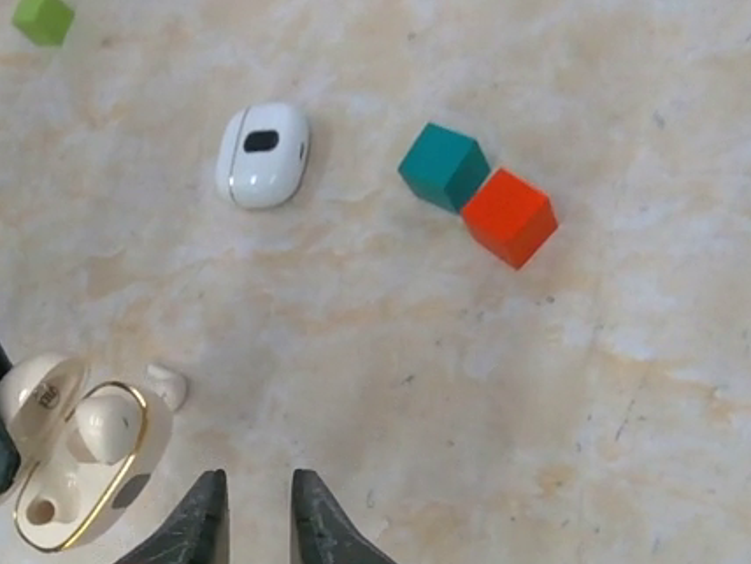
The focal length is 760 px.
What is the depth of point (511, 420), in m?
0.295
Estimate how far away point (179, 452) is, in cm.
36.4
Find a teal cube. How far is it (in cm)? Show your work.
Pixel: (443, 169)
Opposite edges: (424, 199), (466, 136)
Size in pixels = √((466 − 424)² + (199 − 136)²) = 76 px
True size ≈ 3.0 cm
Depth = focal length × true size ÷ size in pixels = 760 × 3.0 ÷ 76 = 30.0 cm
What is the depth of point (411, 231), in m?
0.341
